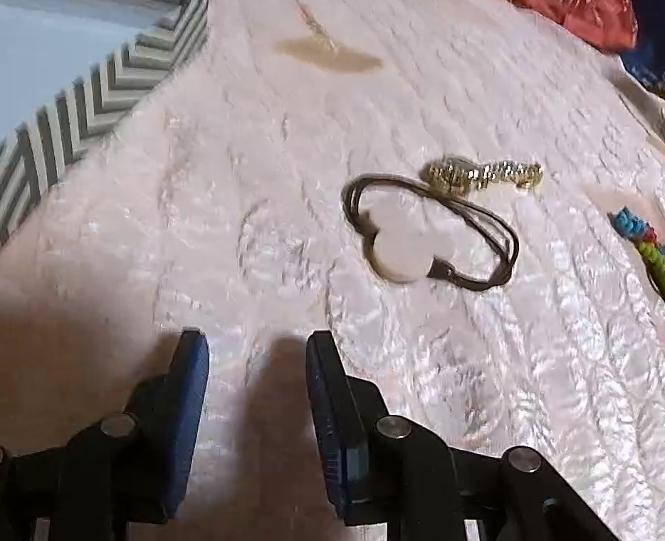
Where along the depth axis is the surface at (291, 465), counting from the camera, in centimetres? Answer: 11.4 centimetres, roughly.
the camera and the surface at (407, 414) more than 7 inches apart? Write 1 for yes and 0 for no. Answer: 0
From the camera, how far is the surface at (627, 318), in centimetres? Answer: Maybe 18.8 centimetres.
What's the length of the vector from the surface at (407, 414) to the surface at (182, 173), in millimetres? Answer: 122 millimetres or so.
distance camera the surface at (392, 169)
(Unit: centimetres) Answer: 19.8 centimetres or so.
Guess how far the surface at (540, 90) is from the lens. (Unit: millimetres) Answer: That's 322 millimetres.
